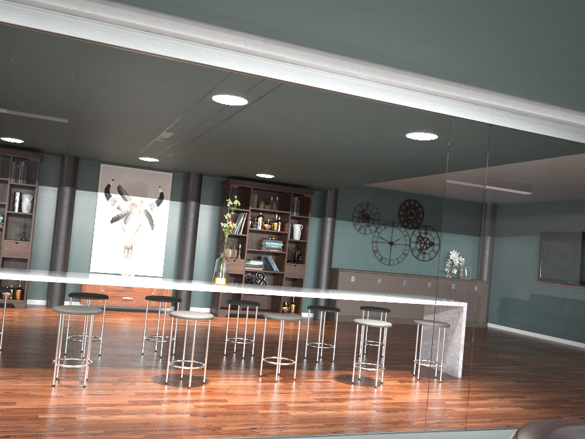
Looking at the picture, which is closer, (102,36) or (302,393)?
(102,36)

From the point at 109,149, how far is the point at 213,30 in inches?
182

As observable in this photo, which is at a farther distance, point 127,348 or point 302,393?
point 127,348

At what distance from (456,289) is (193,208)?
5631mm

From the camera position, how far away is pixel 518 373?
3.51 meters

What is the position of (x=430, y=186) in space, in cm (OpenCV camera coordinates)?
(215, -51, 913)

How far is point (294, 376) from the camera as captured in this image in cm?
468

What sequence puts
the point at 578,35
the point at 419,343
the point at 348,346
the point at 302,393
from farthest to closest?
the point at 419,343 → the point at 348,346 → the point at 302,393 → the point at 578,35

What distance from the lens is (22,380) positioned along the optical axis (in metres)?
2.49

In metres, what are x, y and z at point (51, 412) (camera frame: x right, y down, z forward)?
(-1.37, 1.09, 3.28)

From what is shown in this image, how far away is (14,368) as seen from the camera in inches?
97.5

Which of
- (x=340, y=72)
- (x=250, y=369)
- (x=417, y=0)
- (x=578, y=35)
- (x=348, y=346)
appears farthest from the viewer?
(x=348, y=346)

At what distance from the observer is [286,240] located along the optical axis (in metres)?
8.74

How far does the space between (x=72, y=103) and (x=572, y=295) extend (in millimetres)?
3888

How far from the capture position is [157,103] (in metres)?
4.35

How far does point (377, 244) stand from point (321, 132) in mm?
5227

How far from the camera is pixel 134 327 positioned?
21.7ft

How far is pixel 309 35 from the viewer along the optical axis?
8.94ft

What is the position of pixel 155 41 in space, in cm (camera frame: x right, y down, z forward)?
(-63, -82, 270)

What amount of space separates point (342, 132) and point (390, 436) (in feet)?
8.25

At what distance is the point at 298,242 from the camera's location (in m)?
9.13

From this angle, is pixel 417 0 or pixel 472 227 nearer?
pixel 417 0

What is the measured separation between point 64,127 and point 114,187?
19.2ft
